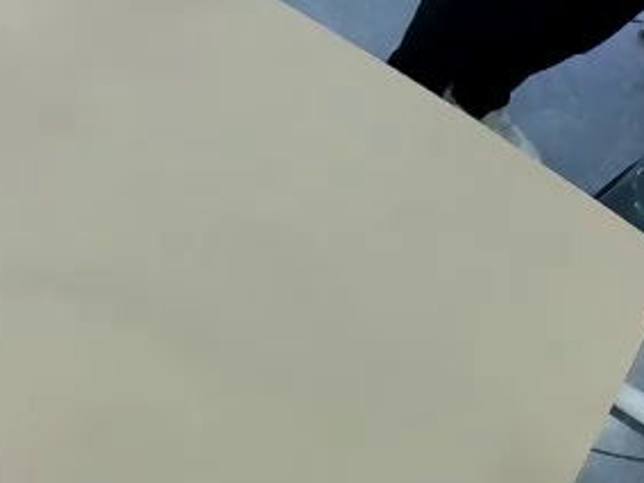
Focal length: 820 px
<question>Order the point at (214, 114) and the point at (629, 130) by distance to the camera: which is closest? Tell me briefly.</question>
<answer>That would be the point at (214, 114).</answer>
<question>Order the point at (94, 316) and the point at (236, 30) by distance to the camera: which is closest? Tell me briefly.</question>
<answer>That would be the point at (94, 316).</answer>
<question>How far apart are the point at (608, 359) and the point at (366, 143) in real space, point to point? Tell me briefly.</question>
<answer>Somewhere around 30.9 cm.</answer>
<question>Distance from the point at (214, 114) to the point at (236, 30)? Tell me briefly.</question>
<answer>Best guess: 10.4 cm.</answer>
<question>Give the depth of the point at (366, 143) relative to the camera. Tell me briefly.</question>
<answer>78.6 cm or so.</answer>
